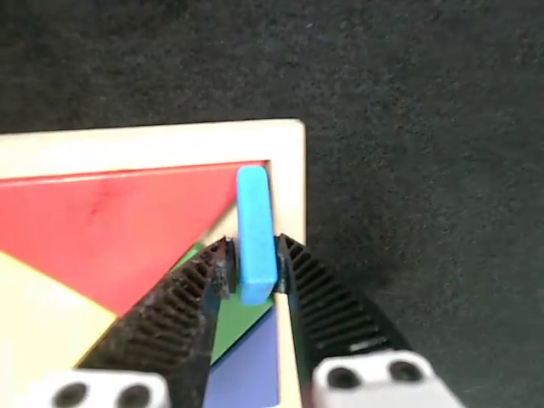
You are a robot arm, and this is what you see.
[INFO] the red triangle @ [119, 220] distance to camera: 11.8 cm
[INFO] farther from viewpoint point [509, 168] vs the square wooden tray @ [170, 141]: point [509, 168]
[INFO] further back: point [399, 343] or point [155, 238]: point [155, 238]
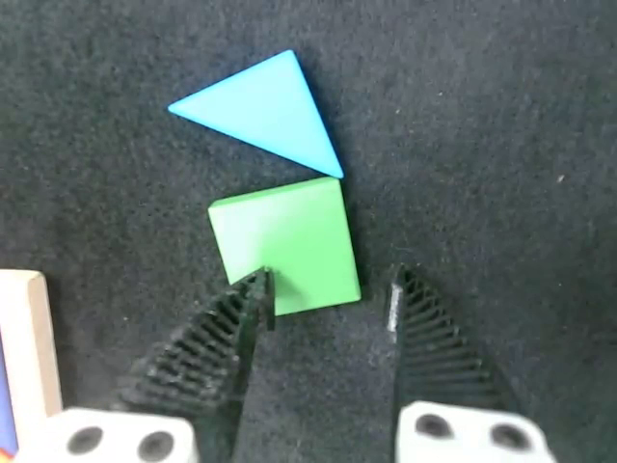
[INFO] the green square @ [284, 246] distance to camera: 11.8 cm
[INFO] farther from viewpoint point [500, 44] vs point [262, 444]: point [262, 444]
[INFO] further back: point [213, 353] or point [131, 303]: point [131, 303]
